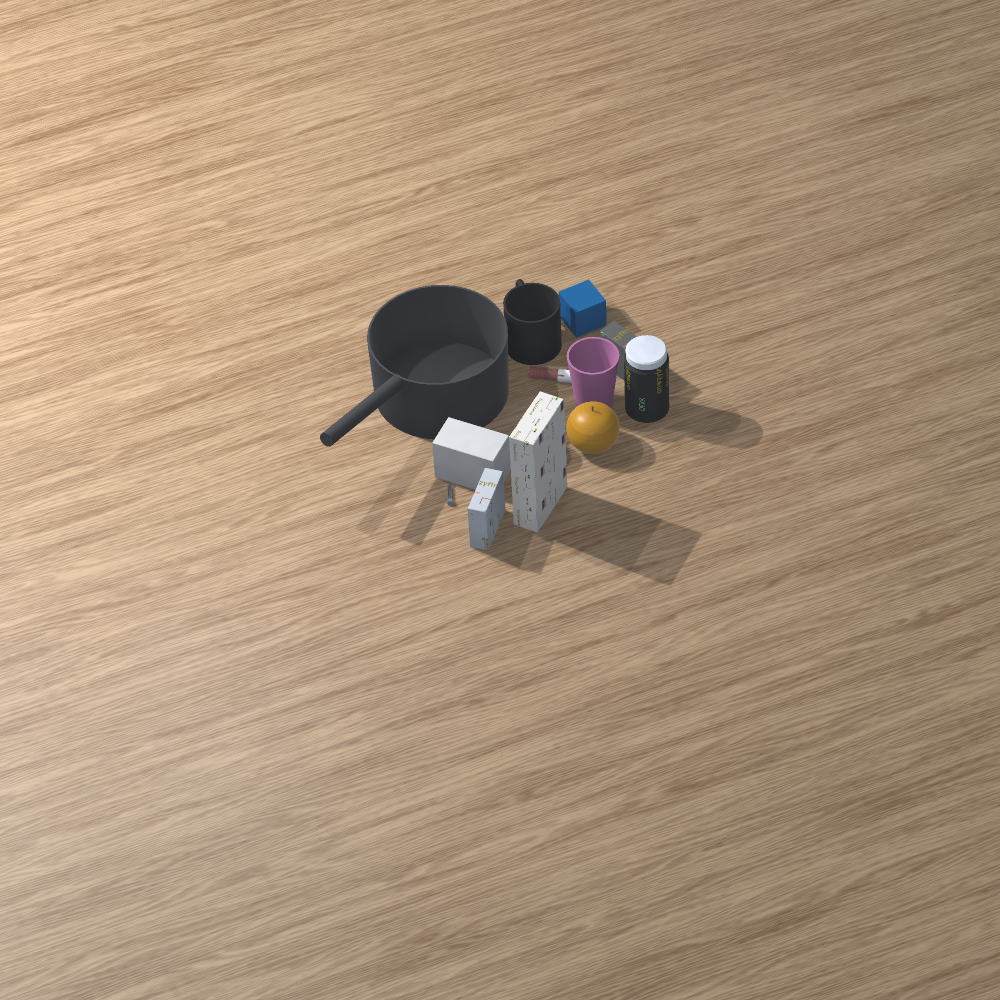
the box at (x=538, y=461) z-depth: 473 cm.
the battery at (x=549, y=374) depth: 501 cm.
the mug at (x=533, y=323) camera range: 498 cm.
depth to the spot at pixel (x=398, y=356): 506 cm.
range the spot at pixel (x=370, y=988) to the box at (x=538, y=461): 80 cm.
